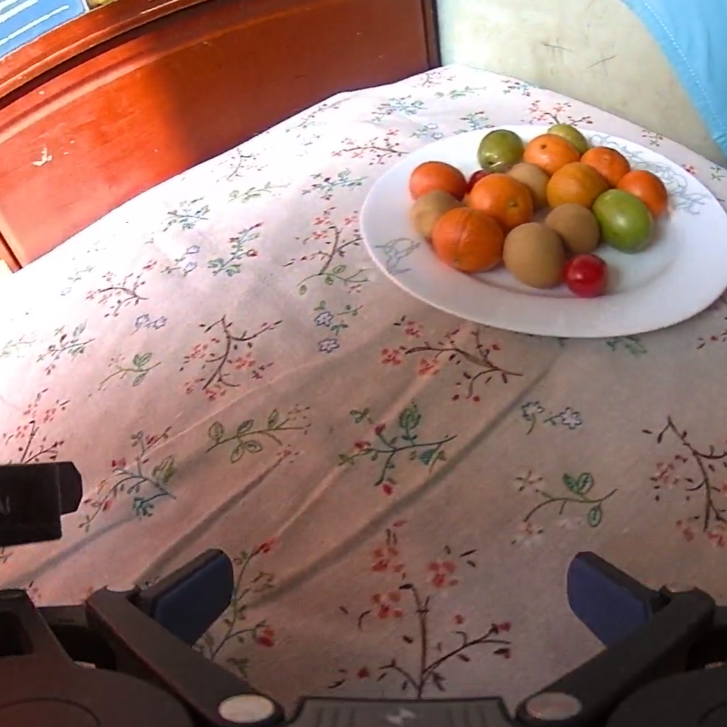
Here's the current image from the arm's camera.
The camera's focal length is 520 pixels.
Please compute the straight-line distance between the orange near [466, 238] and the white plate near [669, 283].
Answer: 9.8 cm
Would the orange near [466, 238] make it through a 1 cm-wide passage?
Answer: no
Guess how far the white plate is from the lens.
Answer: 21.5 cm
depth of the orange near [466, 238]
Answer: 21.9 cm
